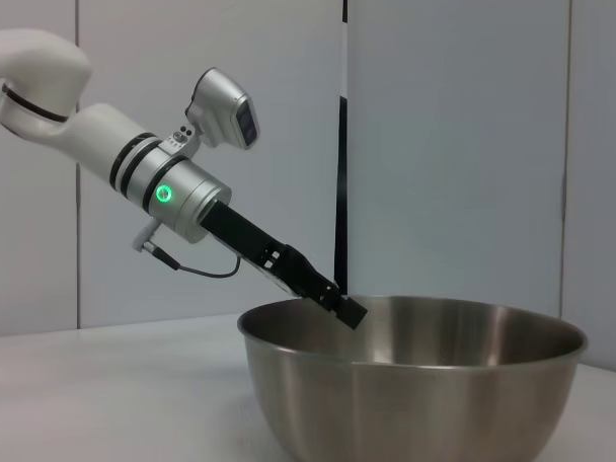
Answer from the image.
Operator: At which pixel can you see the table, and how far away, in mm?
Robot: (x=100, y=398), 525 mm
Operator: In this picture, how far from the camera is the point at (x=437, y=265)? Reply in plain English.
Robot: The depth is 863 mm.
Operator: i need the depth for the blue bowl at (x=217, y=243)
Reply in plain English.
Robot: I'd need a view that shows the blue bowl, and this one doesn't.
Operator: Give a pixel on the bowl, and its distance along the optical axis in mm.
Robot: (x=413, y=398), 305 mm
